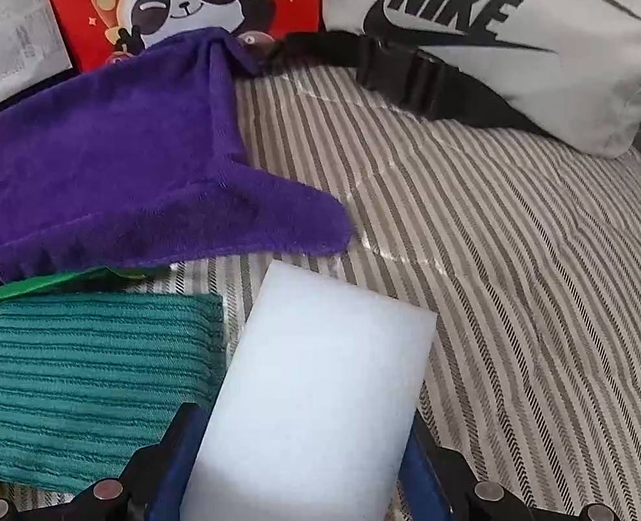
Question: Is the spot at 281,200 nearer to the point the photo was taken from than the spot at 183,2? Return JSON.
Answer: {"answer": true}

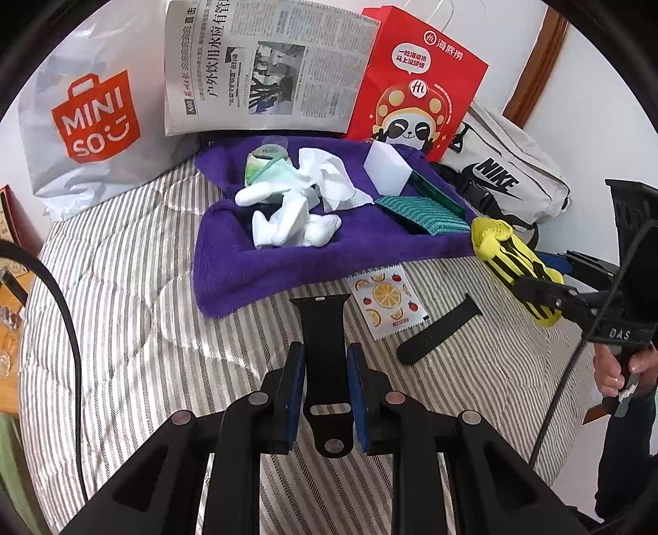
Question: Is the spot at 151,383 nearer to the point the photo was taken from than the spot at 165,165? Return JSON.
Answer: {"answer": true}

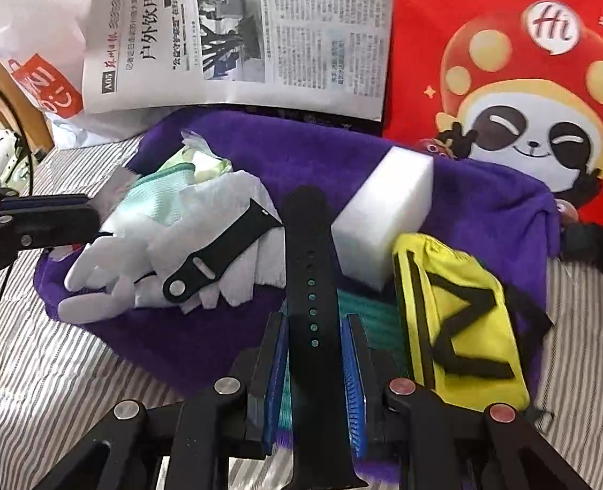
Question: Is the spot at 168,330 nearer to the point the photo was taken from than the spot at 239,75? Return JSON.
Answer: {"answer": true}

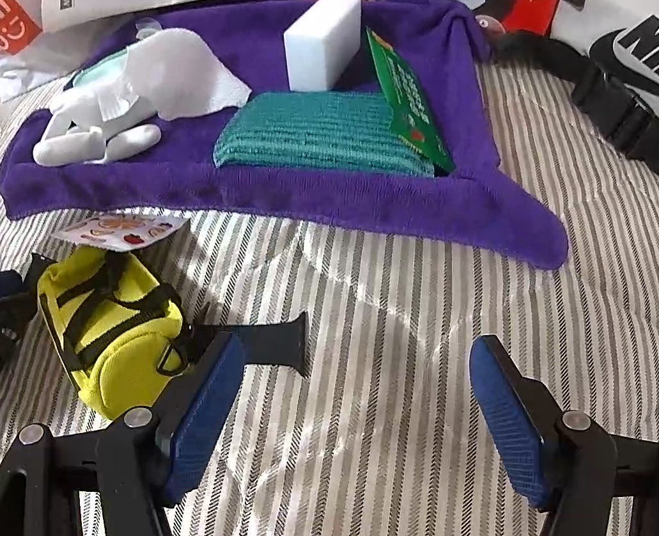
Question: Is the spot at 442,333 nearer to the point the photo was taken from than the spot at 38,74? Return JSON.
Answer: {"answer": true}

